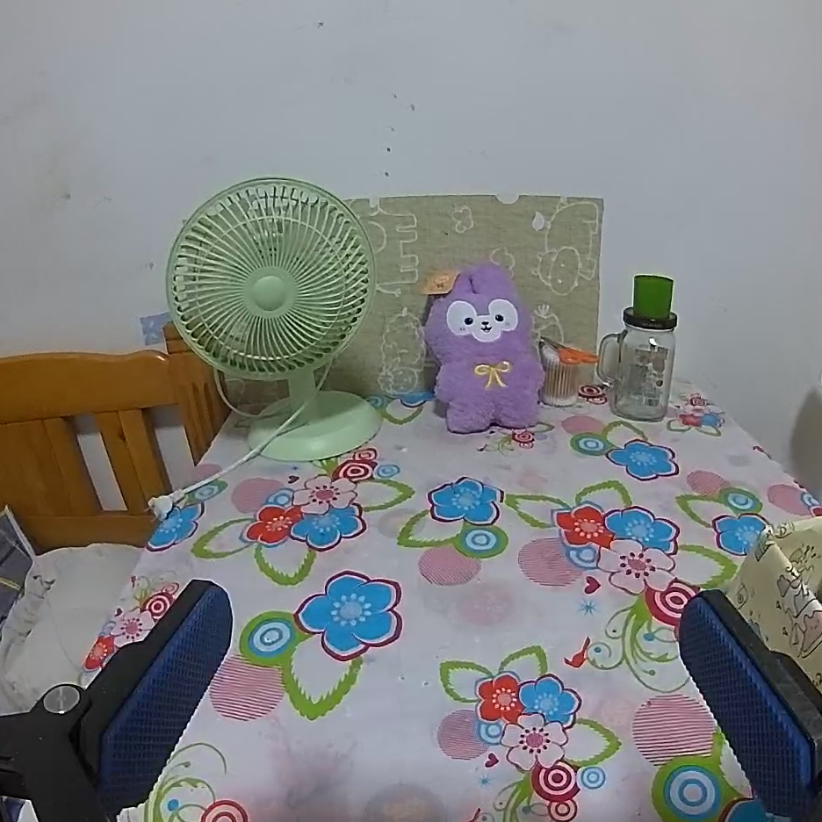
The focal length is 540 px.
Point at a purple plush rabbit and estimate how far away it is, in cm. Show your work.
Location: (482, 363)
Opposite edges: (437, 358), (532, 340)
Apparent size = sqrt((532 - 437)^2 + (358 - 340)^2) = 97 px
True size: about 12.6 cm
Distance from the camera = focal length * true size / apparent size = 540 * 12.6 / 97 = 70.1 cm
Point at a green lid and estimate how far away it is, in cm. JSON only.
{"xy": [652, 296], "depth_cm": 63.9}
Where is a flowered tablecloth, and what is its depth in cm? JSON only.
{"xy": [447, 581], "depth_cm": 43.9}
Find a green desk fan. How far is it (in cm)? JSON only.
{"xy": [279, 310], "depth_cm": 50.8}
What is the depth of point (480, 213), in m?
0.708
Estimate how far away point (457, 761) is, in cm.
28.8
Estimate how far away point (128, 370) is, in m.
0.704
